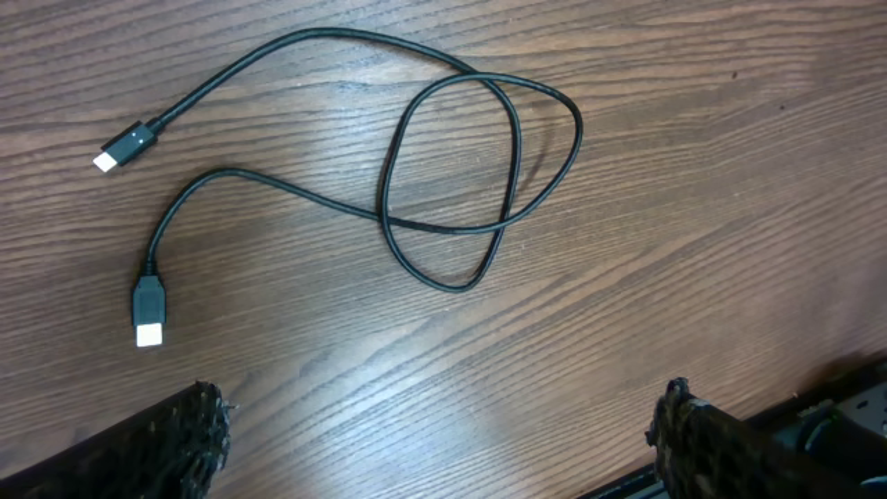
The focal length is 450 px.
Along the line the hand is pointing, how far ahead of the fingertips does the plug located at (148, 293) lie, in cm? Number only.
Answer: 13.5
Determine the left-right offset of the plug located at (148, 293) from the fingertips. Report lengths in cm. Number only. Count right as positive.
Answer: -15.9
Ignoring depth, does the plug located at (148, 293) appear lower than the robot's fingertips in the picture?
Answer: no
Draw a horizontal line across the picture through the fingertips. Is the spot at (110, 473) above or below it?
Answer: below
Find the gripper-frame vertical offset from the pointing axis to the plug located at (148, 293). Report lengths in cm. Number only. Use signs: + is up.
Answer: -5.5
